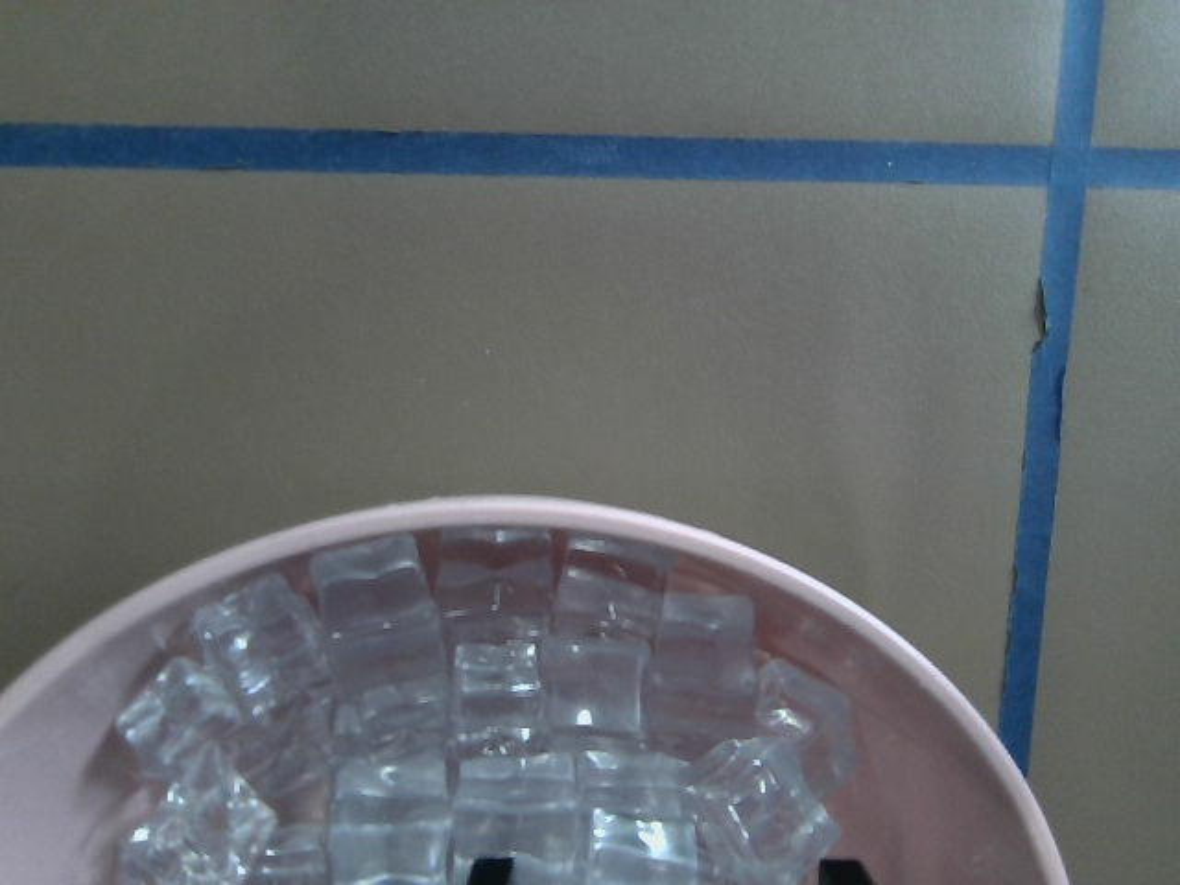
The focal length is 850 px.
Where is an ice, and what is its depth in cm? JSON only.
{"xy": [187, 708], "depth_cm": 16.9}
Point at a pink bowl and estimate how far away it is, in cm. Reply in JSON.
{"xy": [935, 810], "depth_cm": 16.8}
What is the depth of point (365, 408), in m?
0.216
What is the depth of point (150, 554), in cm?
21.8
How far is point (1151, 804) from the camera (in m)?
0.250
